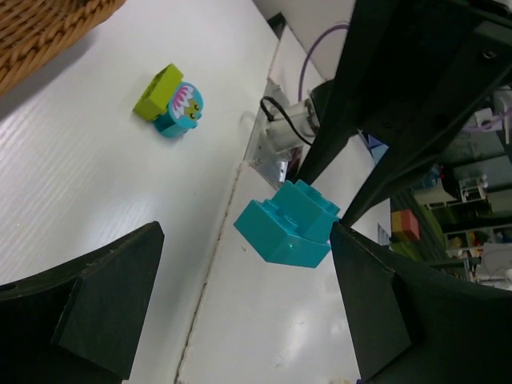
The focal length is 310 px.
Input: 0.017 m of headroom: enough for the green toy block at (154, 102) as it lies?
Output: No.
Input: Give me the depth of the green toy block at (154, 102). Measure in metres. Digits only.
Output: 0.318
